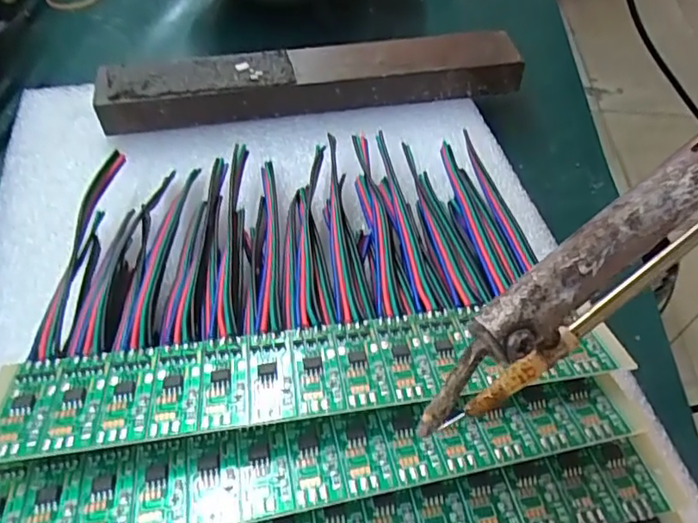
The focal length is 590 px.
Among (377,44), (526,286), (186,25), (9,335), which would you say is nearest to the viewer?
(526,286)

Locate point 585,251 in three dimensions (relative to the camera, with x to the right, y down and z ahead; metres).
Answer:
(0.051, -0.002, 0.124)

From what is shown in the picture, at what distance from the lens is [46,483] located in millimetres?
142

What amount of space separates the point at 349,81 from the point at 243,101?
0.153ft

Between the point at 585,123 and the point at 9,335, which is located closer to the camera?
the point at 9,335

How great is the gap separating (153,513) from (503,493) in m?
0.082

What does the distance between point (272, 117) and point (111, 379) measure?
14.8 cm

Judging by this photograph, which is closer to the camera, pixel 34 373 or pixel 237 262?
pixel 34 373

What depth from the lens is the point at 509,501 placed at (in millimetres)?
142

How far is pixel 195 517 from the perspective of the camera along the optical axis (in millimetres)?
134

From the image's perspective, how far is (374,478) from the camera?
0.139 metres

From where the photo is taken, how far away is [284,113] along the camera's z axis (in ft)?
0.871

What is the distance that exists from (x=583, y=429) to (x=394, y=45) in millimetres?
193

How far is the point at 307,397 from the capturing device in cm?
15.0

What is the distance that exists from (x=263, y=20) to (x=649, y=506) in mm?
318

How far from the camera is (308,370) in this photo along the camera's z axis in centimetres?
15.7

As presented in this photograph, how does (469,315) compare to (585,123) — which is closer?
(469,315)

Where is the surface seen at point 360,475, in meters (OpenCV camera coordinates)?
(0.003, 0.051, 0.140)

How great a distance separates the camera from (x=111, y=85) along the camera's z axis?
0.255 m

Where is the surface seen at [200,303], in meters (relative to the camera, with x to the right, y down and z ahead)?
(-0.044, 0.013, 0.179)

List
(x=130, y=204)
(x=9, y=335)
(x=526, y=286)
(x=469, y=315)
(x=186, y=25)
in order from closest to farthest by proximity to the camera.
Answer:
(x=526, y=286) → (x=469, y=315) → (x=9, y=335) → (x=130, y=204) → (x=186, y=25)

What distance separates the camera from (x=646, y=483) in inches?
5.66

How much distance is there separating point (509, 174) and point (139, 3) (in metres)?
0.256
